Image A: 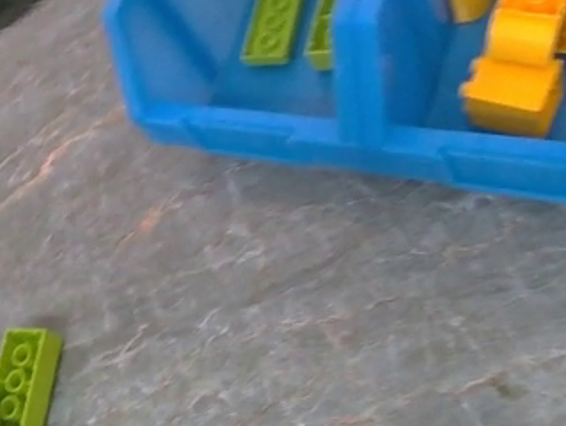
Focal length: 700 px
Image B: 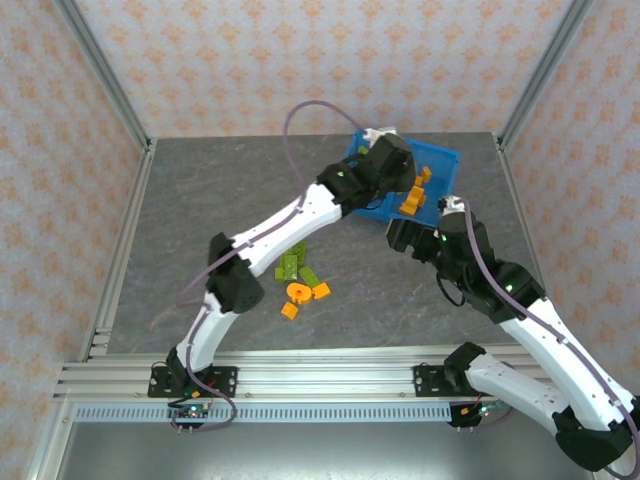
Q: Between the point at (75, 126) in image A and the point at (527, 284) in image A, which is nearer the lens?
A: the point at (527, 284) in image A
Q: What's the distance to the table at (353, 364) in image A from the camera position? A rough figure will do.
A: 370 mm
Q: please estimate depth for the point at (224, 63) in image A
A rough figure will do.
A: 478 mm
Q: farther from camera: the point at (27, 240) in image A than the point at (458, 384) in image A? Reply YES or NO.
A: YES
